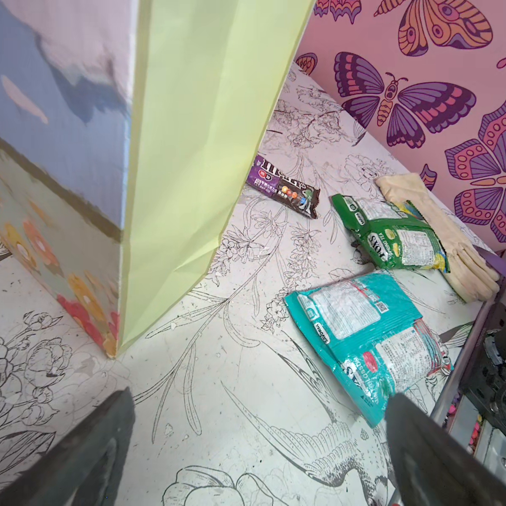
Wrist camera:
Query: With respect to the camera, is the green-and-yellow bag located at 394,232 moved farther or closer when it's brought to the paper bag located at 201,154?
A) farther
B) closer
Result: B) closer
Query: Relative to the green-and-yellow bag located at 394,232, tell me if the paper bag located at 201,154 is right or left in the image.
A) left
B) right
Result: A) left
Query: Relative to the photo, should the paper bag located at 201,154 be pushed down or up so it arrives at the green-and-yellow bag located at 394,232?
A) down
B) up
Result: A) down
